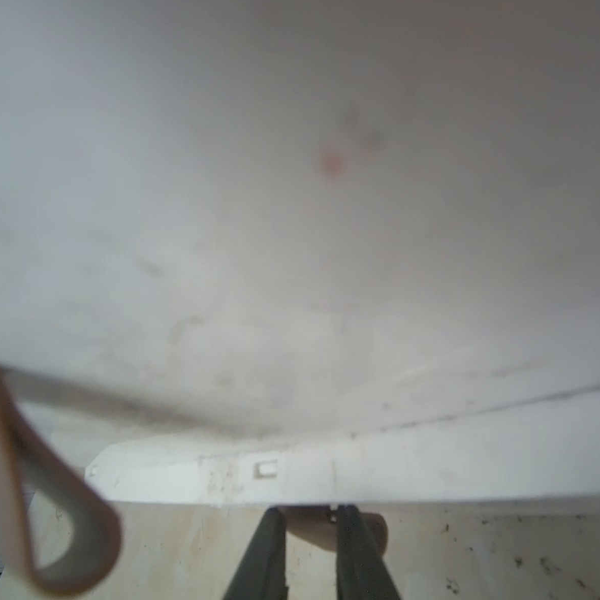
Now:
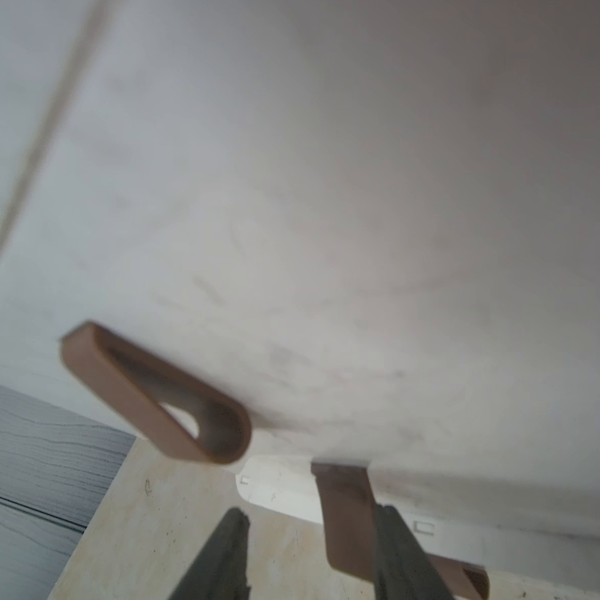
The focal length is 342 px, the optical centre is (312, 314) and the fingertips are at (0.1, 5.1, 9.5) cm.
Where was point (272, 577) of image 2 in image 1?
[178, 581]
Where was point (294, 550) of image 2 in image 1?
[200, 543]
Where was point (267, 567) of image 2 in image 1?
[173, 571]
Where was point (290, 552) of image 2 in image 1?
[196, 546]
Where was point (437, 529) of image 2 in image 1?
[280, 465]
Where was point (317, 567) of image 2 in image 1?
[224, 555]
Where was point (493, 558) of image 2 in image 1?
[350, 486]
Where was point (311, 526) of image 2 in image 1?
[215, 509]
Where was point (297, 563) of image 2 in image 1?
[203, 557]
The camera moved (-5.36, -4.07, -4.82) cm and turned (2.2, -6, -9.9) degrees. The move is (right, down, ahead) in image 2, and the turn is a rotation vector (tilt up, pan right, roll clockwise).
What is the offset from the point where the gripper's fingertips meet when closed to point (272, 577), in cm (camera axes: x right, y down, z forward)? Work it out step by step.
In image 1: (178, 581)
Lens distortion: small
With the camera's turn undone = (178, 581) rotated by (-2.2, 6, 9.9) degrees = (171, 567)
Parallax in x = 171 - 272 = -101 px
Pixels from centre = 171 - 312 = -141 px
Depth = (focal length × move right - pixels from centre × move ahead) / parallax = (342 × (-5.36) - (-141) × (-4.82)) / (-101) = (-1833.12 - 679.62) / (-101) = -2512.74 / (-101) = 24.9 cm
Right of the camera ≈ -2.9 cm
Down from the camera ≈ 17.8 cm
Offset = (right, down, depth) - fingertips = (-2.9, 17.8, 24.9) - (0.1, 5.1, 9.5) = (-3.0, 12.7, 15.4) cm
Between the fingers? no
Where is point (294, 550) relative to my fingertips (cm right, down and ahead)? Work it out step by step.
In image 1: (200, 543)
Lens distortion: small
With the camera's turn undone = (200, 543) rotated by (-2.2, 6, 9.9) degrees = (198, 534)
Parallax in x = 198 - 294 = -96 px
Pixels from centre = 198 - 312 = -114 px
Depth = (focal length × move right - pixels from centre × move ahead) / parallax = (342 × (-5.36) - (-114) × (-4.82)) / (-96) = (-1833.12 - 549.48) / (-96) = -2382.6 / (-96) = 24.8 cm
Right of the camera ≈ -1.3 cm
Down from the camera ≈ 16.0 cm
Offset = (right, down, depth) - fingertips = (-1.3, 16.0, 24.8) - (0.1, 5.1, 9.5) = (-1.4, 10.9, 15.3) cm
Between the fingers? no
